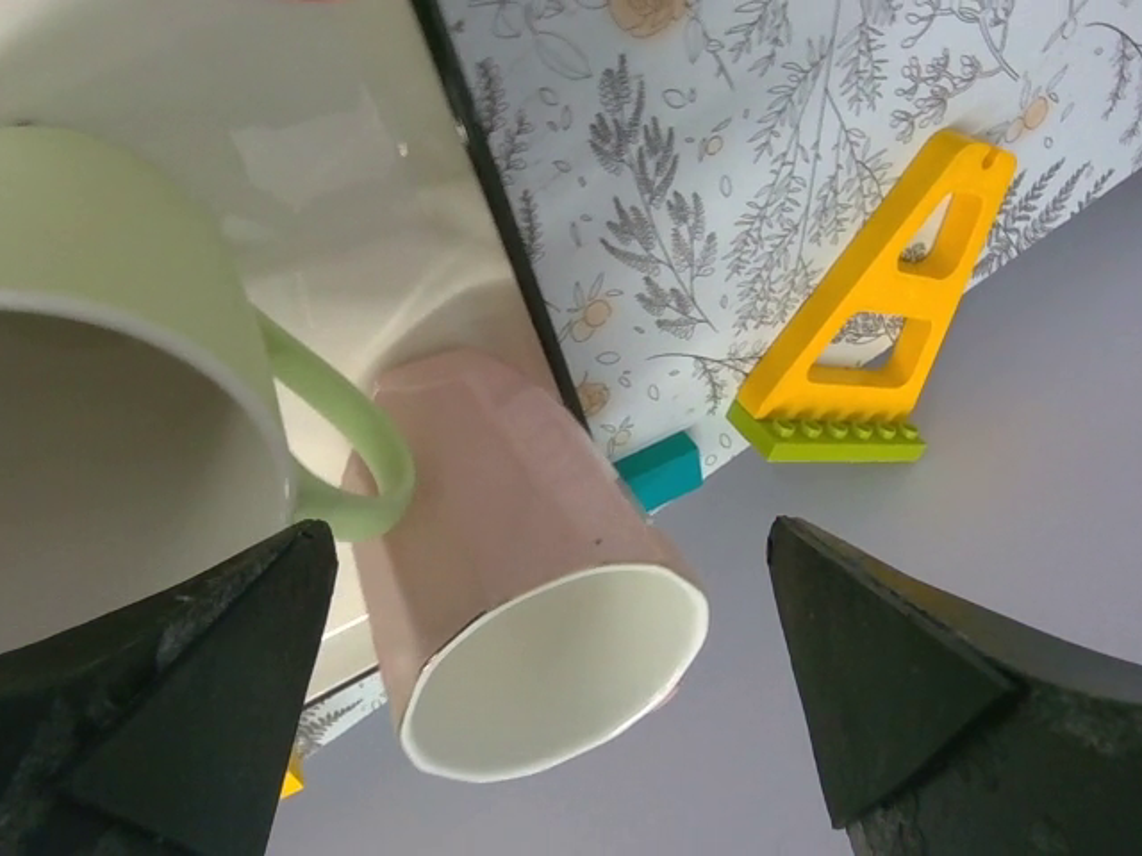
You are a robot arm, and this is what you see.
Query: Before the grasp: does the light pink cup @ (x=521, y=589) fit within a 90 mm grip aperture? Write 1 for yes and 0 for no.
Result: 1
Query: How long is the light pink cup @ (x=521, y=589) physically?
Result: Taking its longest dimension, the light pink cup @ (x=521, y=589) measures about 122 mm.
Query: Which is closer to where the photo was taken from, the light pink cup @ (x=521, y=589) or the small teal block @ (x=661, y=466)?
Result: Depth-wise, of the light pink cup @ (x=521, y=589) and the small teal block @ (x=661, y=466), the nearer is the light pink cup.
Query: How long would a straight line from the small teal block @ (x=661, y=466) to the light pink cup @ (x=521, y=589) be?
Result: In the real scene, the small teal block @ (x=661, y=466) and the light pink cup @ (x=521, y=589) are separated by 168 mm, point to point.
